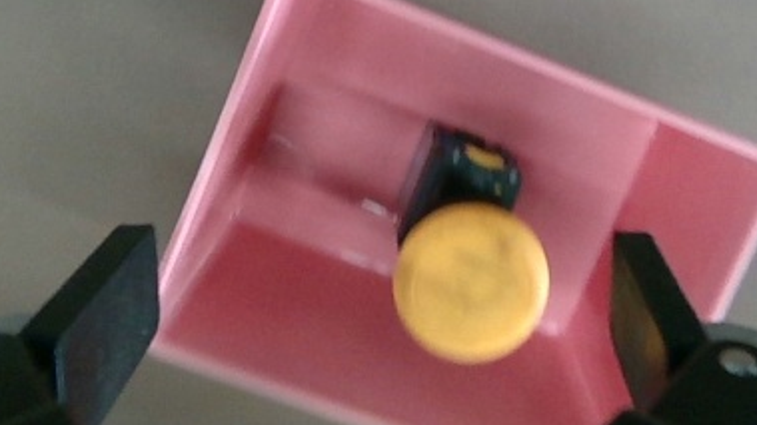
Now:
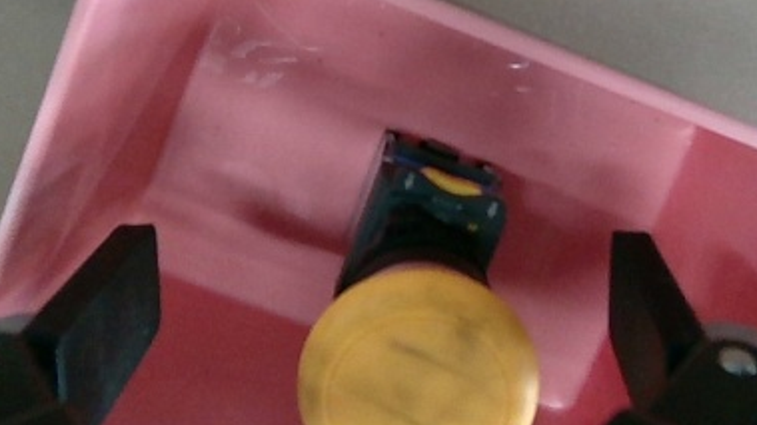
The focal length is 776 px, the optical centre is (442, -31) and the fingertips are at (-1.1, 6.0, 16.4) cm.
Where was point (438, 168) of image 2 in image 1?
[476, 148]
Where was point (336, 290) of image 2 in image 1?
[401, 231]
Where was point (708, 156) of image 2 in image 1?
[664, 142]
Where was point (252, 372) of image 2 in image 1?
[329, 297]
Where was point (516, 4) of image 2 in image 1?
[527, 30]
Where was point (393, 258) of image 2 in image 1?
[451, 203]
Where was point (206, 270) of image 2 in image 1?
[294, 227]
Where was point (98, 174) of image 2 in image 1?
[234, 158]
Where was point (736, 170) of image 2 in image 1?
[684, 152]
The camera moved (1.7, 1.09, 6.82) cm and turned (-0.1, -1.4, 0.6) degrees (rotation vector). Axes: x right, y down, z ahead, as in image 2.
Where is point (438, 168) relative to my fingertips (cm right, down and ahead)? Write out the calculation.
In image 1: (476, 148)
Lens distortion: small
Corrected for the turn = (476, 148) rotated by (0.1, 1.4, -0.6) degrees = (497, 146)
Parallax in x = 497 - 438 = 59 px
Pixels from centre = 497 - 442 = 55 px
Depth = (focal length × move right - pixels from centre × move ahead) / parallax = (776 × 1.7 - 55 × 6.82) / 59 = (1319.2 - 375.1) / 59 = 944.1 / 59 = 16.0 cm
Right of the camera = (x - centre x) × depth / focal length = (438 - 442) × 16.0 / 776 = -0.1 cm
Down from the camera = (y - centre y) × depth / focal length = (168 - (-31)) × 16.0 / 776 = 4.1 cm
From the fingertips = (right, down, depth) - fingertips = (-0.1, 4.1, 16.0) - (-1.1, 6.0, 16.4) = (1.0, -1.9, -0.4) cm
Between the fingers? no
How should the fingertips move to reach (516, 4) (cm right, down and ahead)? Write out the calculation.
In image 1: (527, 30)
Lens distortion: small
Corrected for the turn = (527, 30) rotated by (0.1, 1.4, -0.6) degrees = (547, 28)
Parallax in x = 547 - 516 = 31 px
Pixels from centre = 547 - 442 = 105 px
Depth = (focal length × move right - pixels from centre × move ahead) / parallax = (776 × 1.7 - 105 × 6.82) / 31 = (1319.2 - 716.1) / 31 = 603.1 / 31 = 19.5 cm
Right of the camera = (x - centre x) × depth / focal length = (516 - 442) × 19.5 / 776 = 1.9 cm
Down from the camera = (y - centre y) × depth / focal length = (4 - (-31)) × 19.5 / 776 = 0.9 cm
From the fingertips = (right, down, depth) - fingertips = (1.9, 0.9, 19.5) - (-1.1, 6.0, 16.4) = (3.0, -5.1, 3.1) cm
Between the fingers? no
